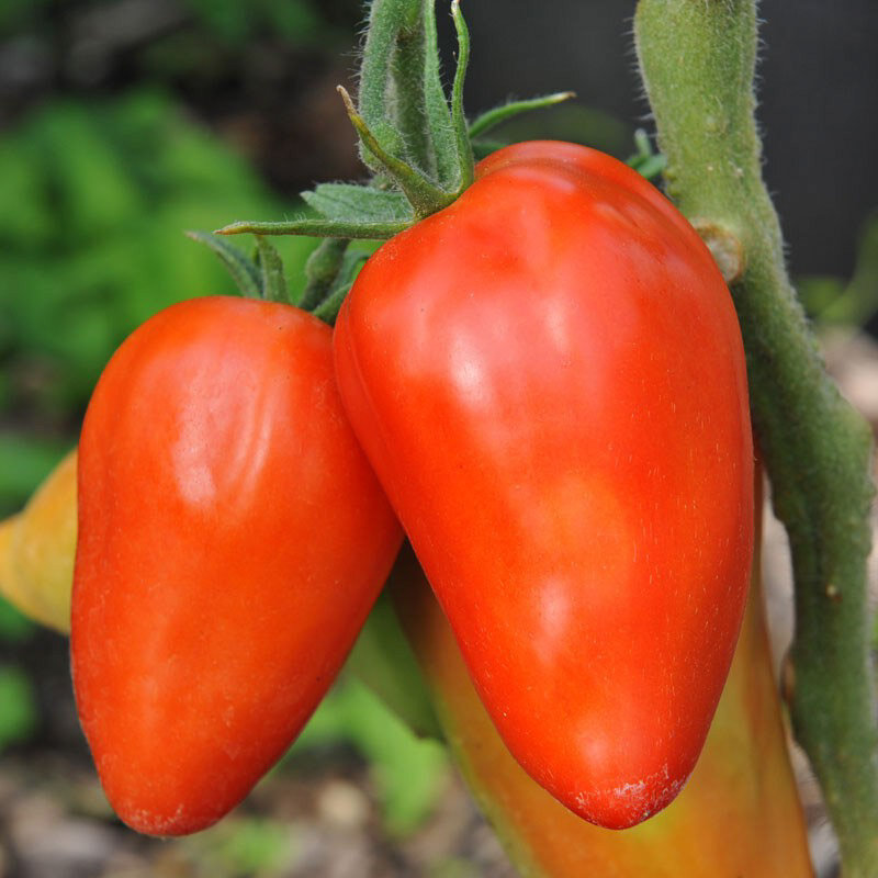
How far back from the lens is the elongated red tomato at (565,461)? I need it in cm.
Somewhere near 26.4 centimeters.

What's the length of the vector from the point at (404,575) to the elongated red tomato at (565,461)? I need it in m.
I get 0.068 meters.

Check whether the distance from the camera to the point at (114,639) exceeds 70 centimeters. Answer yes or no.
No.

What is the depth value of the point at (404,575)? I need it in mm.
That's 326 millimeters.

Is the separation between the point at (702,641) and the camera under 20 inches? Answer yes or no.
Yes.

